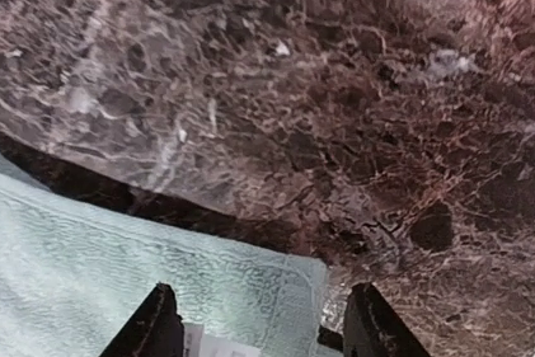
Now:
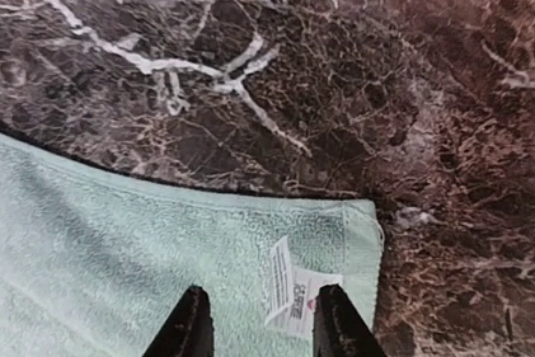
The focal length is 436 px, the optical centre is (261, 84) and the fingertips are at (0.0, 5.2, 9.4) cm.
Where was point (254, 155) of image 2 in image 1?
out of view
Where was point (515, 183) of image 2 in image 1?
out of view
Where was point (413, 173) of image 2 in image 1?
[449, 8]
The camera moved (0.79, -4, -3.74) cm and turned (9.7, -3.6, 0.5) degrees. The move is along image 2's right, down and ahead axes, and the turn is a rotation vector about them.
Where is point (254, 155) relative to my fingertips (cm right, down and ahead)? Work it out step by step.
Match in image 1: out of view, so can't triangulate
Depth ≈ 18.7 cm
Right of the camera = (x - centre x) × depth / focal length = (254 - 261) × 18.7 / 436 = -0.3 cm
Down from the camera = (y - centre y) × depth / focal length = (155 - 84) × 18.7 / 436 = 3.0 cm
Offset = (right, down, depth) - fingertips = (-0.3, 3.0, 18.7) - (0.0, 5.2, 9.4) = (-0.3, -2.2, 9.3) cm
Between the fingers? no
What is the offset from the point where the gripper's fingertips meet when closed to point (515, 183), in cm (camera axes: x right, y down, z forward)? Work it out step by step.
Match in image 1: out of view, so can't triangulate
Depth ≈ 15.9 cm
Right of the camera ≈ 10.7 cm
Down from the camera ≈ 4.2 cm
Offset = (right, down, depth) - fingertips = (10.7, 4.2, 15.9) - (0.0, 5.2, 9.4) = (10.7, -1.0, 6.5) cm
Between the fingers? no
